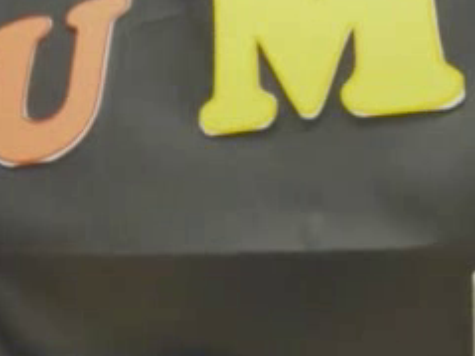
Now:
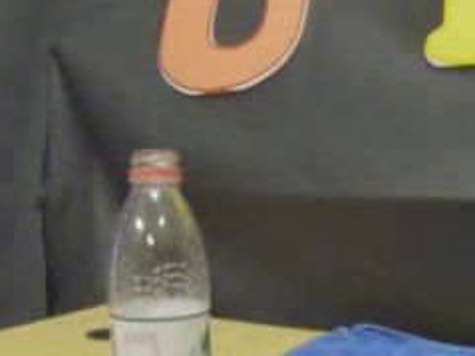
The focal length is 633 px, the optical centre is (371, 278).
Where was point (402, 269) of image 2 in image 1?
[188, 314]
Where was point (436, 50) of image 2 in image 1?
[208, 121]
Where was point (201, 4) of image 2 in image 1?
[16, 80]
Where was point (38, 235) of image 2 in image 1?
out of view
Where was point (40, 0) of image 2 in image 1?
out of view
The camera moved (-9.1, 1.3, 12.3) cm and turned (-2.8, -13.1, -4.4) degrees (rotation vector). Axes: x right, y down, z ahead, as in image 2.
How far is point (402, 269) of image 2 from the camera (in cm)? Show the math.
Match in image 1: (188, 314)
Lens distortion: too large to triangulate
Depth by eye: about 74.7 cm
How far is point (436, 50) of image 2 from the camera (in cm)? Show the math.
Match in image 1: (208, 121)
Lens distortion: too large to triangulate
Depth by eye: about 70.9 cm
